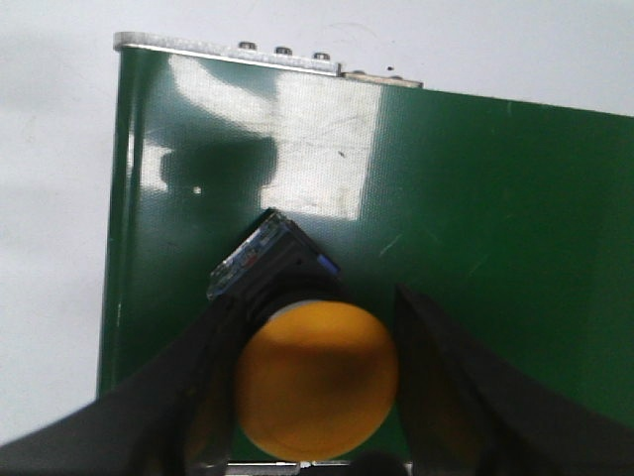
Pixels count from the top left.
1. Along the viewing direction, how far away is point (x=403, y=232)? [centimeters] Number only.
19.1
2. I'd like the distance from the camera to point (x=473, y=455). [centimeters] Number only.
7.5
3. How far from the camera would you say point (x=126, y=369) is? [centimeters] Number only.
17.7
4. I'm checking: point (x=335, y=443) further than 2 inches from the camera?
yes
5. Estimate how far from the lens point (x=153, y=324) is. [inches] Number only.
7.0
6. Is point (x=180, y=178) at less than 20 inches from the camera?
yes
